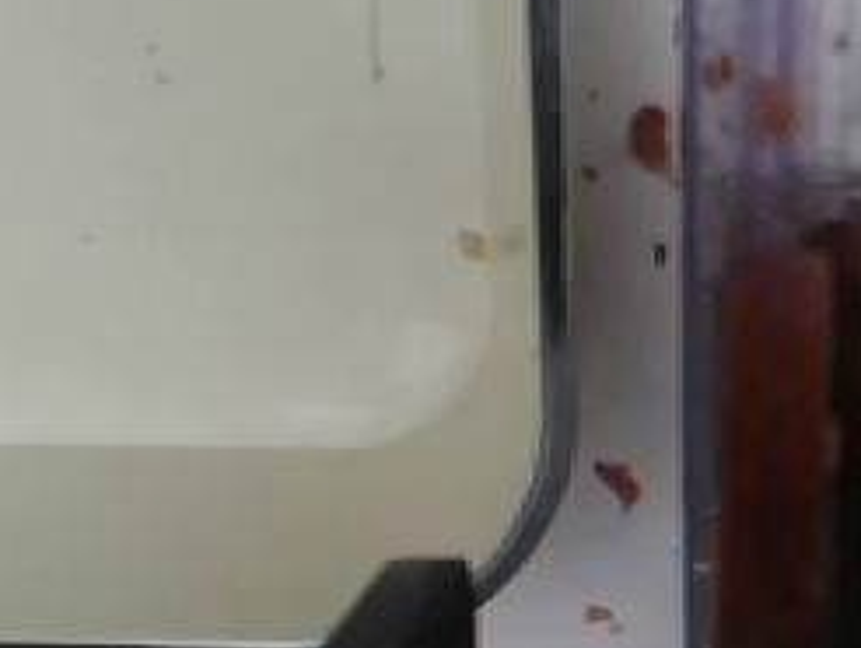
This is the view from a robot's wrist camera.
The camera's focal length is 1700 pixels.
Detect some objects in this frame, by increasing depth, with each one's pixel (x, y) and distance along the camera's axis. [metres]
brown food crumb: [775, 110]; 0.170 m
brown food crumb: [649, 141]; 0.172 m

